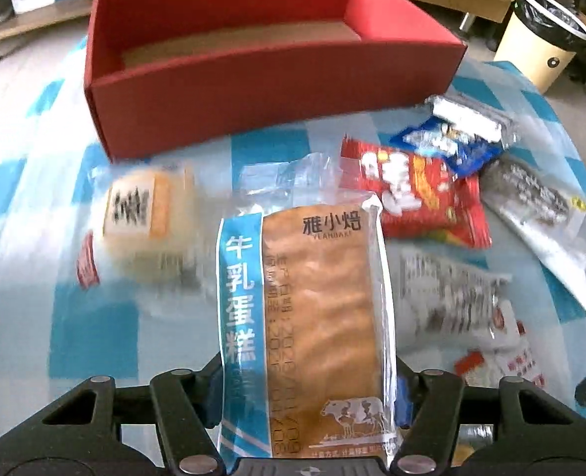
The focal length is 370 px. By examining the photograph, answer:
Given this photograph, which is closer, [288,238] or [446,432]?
[446,432]

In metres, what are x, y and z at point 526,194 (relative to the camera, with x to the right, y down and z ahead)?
(0.171, -0.036, 0.233)

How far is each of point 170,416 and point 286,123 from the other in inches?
9.49

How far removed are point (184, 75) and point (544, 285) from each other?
29.0 cm

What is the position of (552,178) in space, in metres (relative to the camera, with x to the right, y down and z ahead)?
(0.215, -0.055, 0.252)

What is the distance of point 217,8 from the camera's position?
33.0cm

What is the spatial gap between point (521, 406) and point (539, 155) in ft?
1.059

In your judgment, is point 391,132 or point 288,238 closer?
point 288,238

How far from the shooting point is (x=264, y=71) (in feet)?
0.752

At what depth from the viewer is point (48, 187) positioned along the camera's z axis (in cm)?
22.6

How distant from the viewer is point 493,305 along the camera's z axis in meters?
0.201

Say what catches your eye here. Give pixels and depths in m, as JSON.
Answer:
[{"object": "milk cake packet", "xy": [310, 322], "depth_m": 0.124}, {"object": "red box", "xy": [231, 83], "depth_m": 0.227}]

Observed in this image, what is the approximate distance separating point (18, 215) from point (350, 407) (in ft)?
0.826

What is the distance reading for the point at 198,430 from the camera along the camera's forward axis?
0.069 meters

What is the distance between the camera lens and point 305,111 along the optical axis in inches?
10.80

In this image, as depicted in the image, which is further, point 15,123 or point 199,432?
point 15,123

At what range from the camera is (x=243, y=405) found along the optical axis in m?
0.116

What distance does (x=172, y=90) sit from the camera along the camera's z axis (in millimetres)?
213
